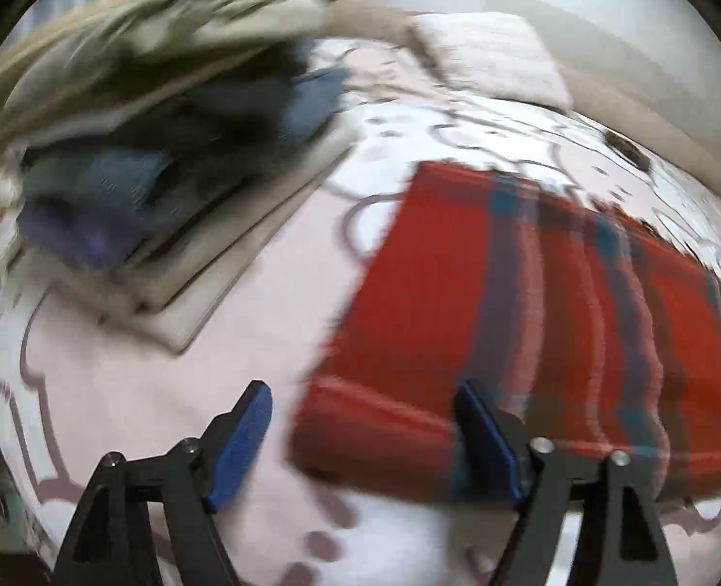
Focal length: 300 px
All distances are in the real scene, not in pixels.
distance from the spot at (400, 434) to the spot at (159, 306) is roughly 12.4 cm
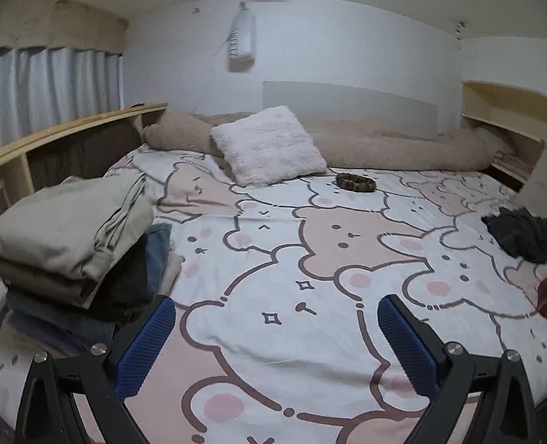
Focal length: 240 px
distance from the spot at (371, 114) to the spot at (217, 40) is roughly 99.4 cm
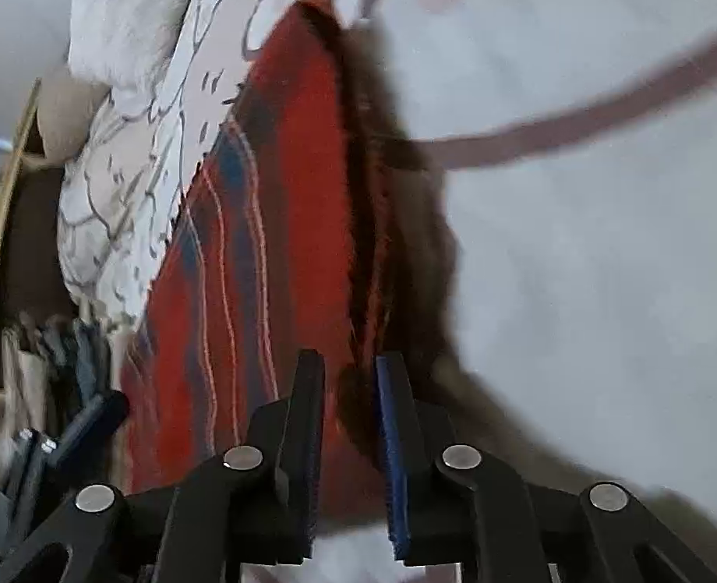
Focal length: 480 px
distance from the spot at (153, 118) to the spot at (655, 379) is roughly 97.2 cm
